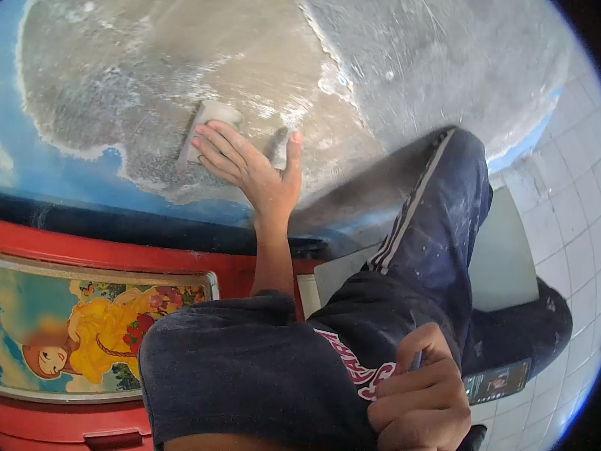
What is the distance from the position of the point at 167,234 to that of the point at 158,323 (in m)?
0.370

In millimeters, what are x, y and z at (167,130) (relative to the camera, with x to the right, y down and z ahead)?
(-161, -119, 234)

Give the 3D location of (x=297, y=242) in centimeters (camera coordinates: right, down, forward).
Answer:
(-1.1, 6.1, 82.8)

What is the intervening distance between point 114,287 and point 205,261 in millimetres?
216

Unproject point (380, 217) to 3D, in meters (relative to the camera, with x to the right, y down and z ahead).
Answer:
(0.314, -0.030, 0.874)

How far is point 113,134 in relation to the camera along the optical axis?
19.7 cm

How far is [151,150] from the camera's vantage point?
252 millimetres

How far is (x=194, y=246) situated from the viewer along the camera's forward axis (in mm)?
551

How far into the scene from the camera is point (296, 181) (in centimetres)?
30.5

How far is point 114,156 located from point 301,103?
0.263m

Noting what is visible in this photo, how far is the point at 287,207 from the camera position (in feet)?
1.058

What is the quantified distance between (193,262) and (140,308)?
16.3 centimetres

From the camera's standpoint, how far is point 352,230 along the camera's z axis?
0.921 m

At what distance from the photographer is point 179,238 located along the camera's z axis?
519mm

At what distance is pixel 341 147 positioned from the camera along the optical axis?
1.246 feet

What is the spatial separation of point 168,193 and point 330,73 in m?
0.327

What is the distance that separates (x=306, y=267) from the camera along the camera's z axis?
30.62 inches

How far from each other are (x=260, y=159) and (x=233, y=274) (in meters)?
0.280
